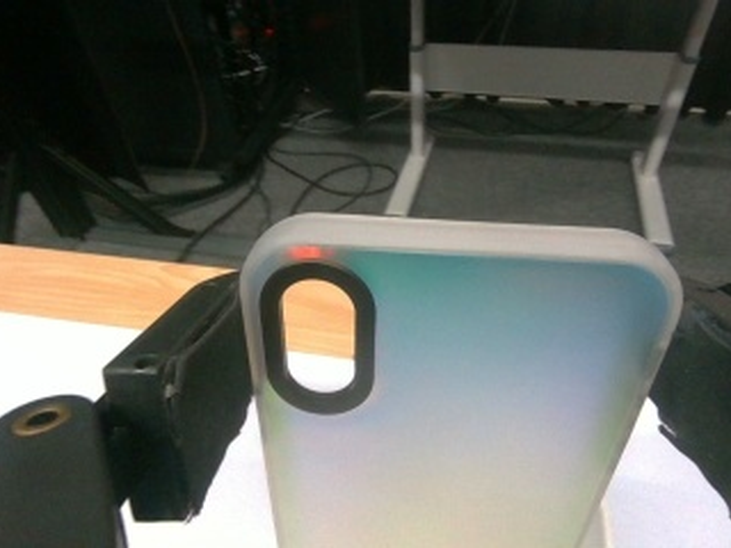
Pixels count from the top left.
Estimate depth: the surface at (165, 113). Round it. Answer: About 1.5 m from the camera.
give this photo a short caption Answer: phone case held in a gripper
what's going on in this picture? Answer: a black gripper holds up a frosted, iridescent phone case over a white and wood-look surface, with dark cables and a pale metal stand on the grey floor behind.
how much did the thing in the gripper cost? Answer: can't tell from a photo
